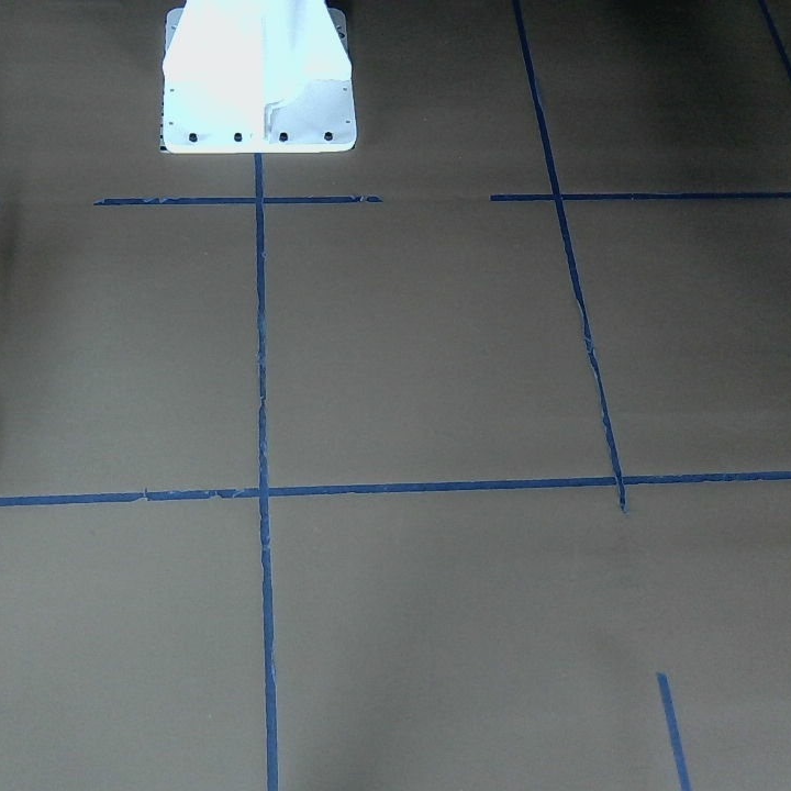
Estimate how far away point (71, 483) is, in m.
0.828
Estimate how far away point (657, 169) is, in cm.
105.3
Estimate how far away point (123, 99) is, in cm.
106.1
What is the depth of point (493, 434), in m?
0.878
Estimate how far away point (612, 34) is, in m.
1.149
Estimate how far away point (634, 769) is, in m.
0.728
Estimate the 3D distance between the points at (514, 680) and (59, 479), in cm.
52.3
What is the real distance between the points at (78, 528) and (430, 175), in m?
0.638
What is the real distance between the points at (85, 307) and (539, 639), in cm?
64.1
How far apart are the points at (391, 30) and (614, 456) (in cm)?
70.9
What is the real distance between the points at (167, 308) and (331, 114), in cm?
36.7
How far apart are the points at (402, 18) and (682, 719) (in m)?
1.000
